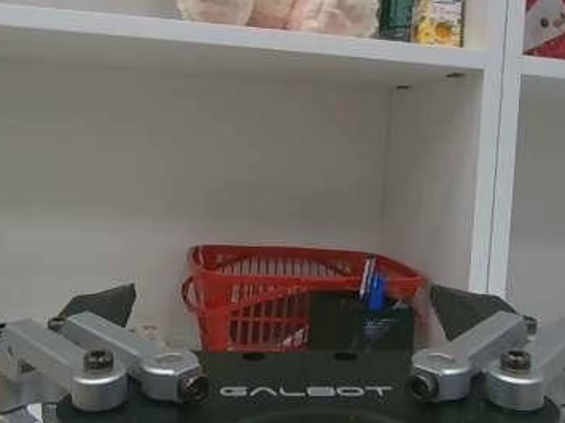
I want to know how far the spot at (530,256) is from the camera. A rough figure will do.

879 mm.

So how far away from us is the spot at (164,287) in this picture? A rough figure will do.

780 mm.

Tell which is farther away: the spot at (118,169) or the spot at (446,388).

The spot at (118,169).

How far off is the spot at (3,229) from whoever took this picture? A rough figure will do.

734 mm.

